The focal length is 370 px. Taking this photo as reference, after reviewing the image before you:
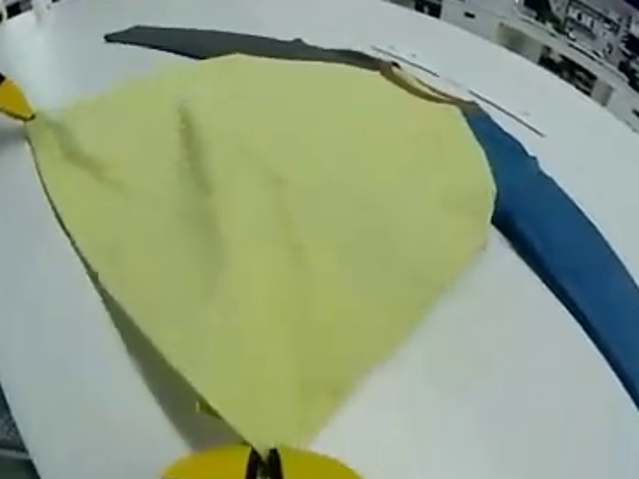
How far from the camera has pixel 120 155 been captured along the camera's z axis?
0.236 m

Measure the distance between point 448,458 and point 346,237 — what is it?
0.126 meters

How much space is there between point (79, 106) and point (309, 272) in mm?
290

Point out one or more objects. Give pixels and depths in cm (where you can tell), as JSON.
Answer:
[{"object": "blue sleeve", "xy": [590, 288]}, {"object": "pale yellow garment", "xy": [265, 209], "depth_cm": 21.2}, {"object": "white table", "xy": [520, 402], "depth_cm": 15.3}]

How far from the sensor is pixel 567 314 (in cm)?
20.0

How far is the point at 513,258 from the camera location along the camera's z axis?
22.6 cm

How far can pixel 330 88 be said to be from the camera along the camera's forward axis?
0.357m

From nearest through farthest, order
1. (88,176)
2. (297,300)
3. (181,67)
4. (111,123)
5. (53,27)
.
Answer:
(297,300) < (88,176) < (111,123) < (181,67) < (53,27)

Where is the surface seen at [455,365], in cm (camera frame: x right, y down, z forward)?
(6.7, 5.9, 16.4)

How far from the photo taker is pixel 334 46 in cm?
49.2

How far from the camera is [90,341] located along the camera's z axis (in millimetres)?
139

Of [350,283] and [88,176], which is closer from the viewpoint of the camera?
[350,283]

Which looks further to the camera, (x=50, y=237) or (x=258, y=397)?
(x=50, y=237)

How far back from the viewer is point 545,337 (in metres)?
0.185

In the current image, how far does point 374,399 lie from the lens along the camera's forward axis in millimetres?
146

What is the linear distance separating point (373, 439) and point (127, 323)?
120mm

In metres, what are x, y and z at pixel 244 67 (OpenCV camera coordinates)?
(-0.075, -0.192, 0.374)

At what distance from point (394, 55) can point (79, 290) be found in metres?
0.520
